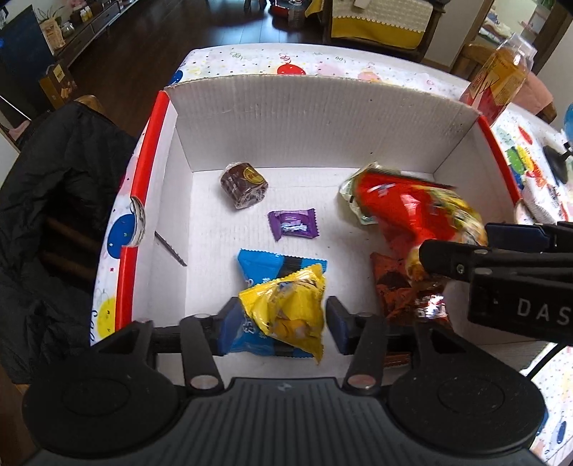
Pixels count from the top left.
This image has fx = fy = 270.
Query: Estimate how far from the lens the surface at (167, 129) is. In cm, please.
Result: 16
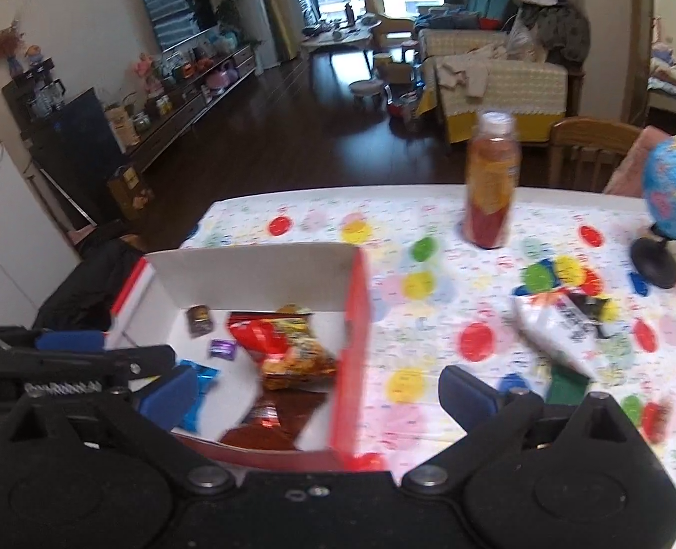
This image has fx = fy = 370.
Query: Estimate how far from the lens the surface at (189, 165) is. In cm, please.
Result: 253
